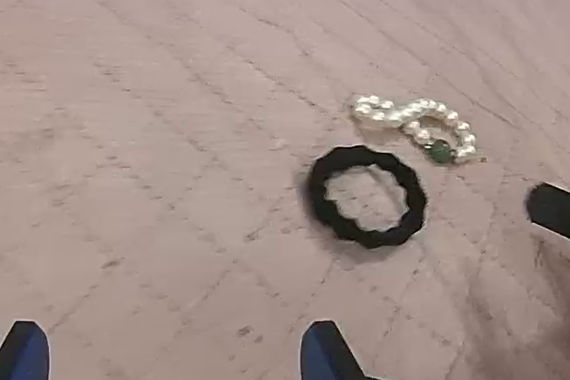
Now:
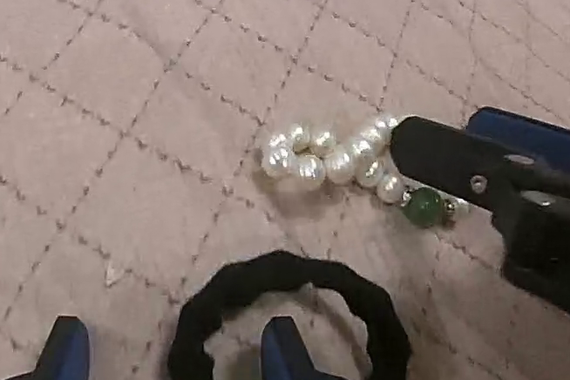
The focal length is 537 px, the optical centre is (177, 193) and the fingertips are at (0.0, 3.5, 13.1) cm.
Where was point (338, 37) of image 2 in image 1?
[401, 59]
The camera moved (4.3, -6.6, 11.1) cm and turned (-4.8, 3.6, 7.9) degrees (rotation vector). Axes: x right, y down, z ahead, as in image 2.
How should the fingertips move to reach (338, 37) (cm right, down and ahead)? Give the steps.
Match in image 1: (401, 59)
Lens distortion: too large to triangulate
Depth: about 18.7 cm
Right of the camera: about 6.0 cm
Down from the camera: about -5.8 cm
Offset = (right, down, depth) - fingertips = (6.0, -5.8, 18.7) - (0.0, 3.5, 13.1) = (6.0, -9.3, 5.6) cm
Would the fingertips close on that exact spot? no
